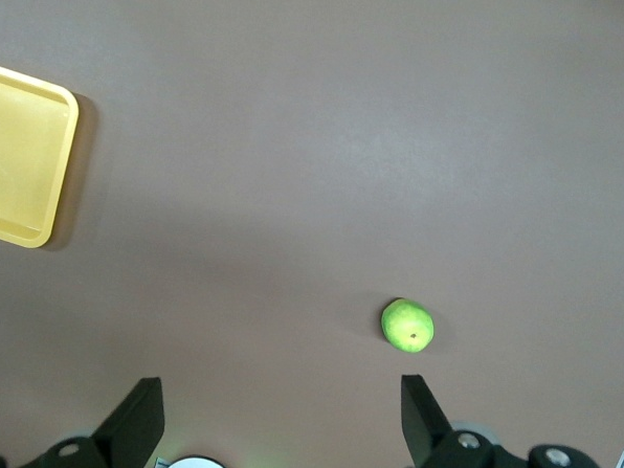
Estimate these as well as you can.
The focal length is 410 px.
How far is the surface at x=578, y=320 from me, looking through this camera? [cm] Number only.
66.3
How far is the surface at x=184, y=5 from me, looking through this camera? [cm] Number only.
62.5
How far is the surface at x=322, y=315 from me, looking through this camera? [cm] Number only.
68.0
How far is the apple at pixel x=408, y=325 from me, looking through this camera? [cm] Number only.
60.8
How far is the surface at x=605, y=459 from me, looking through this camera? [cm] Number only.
69.0
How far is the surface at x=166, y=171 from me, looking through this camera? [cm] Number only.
65.9
